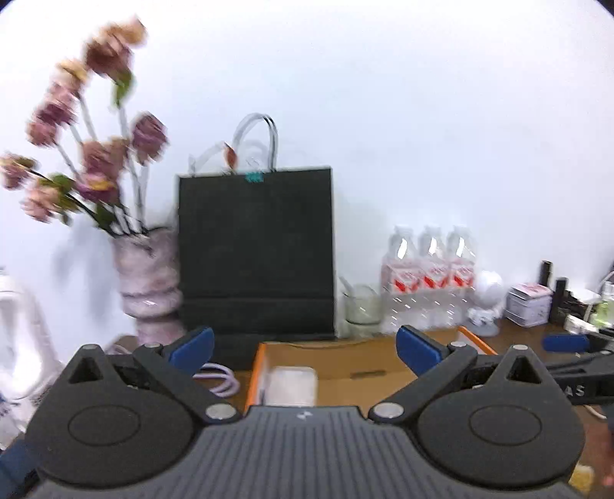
> Find an open cardboard box and give the pixel.
345,359
> Q: distance between the spot at pixel 502,139 and the spot at pixel 315,232? [m]
Around 0.49 meters.
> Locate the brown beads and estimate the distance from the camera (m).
No brown beads in view, so I can't say.
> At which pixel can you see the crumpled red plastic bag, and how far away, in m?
No crumpled red plastic bag in view, so I can't say.
> Could you estimate how far the spot at pixel 339,285 is from the camera? [m]
Around 0.56 meters.
